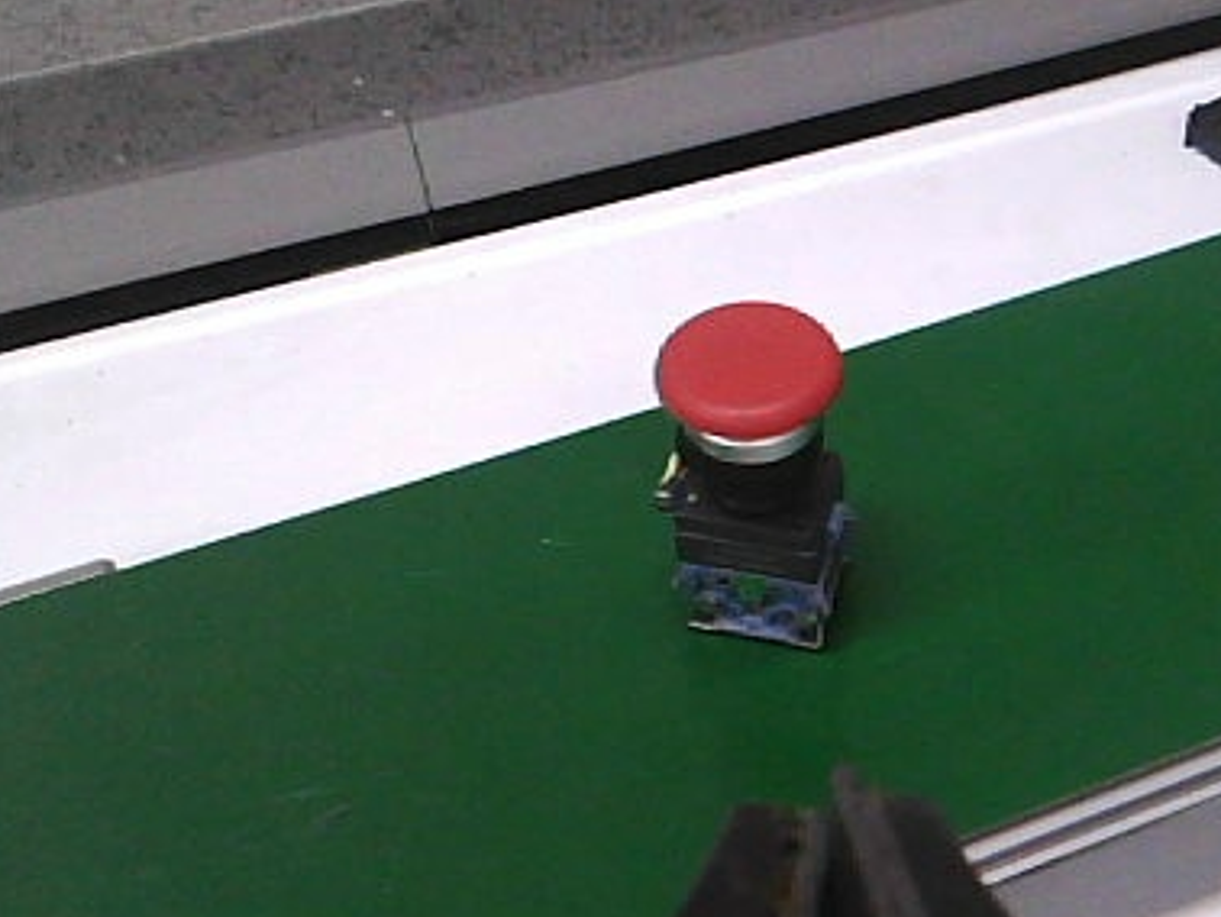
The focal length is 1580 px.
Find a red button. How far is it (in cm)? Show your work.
Location: (747, 372)
Opposite edges: (657, 372), (841, 372)
Apparent size = 841 - 657 = 184 px
True size: about 3.6 cm
Depth = focal length * true size / apparent size = 1580 * 3.6 / 184 = 30.9 cm
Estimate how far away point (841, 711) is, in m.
0.347
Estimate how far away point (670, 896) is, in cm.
32.0
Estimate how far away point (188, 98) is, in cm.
49.8
